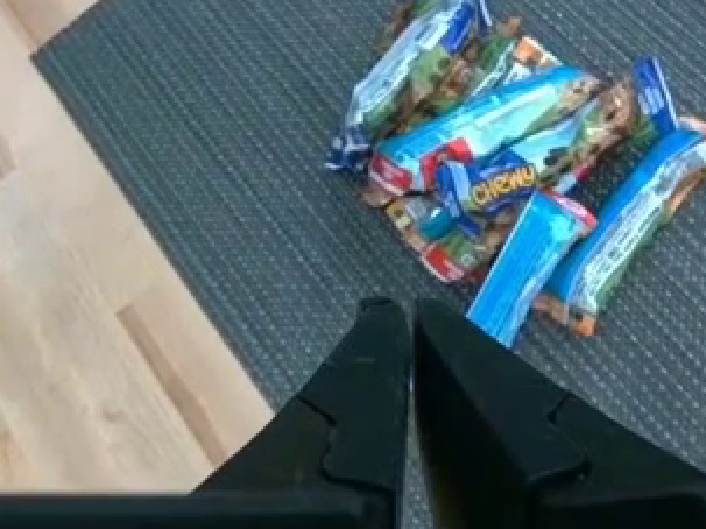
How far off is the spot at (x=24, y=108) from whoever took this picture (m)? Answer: 0.500 m.
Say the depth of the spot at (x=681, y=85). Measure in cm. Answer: 41.4 cm.
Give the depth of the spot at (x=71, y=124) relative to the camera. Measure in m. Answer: 0.489 m.
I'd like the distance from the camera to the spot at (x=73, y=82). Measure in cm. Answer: 49.7 cm.
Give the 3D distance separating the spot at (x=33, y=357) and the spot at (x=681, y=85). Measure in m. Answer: 0.403 m.
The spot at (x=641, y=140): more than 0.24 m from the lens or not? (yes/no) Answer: Yes.
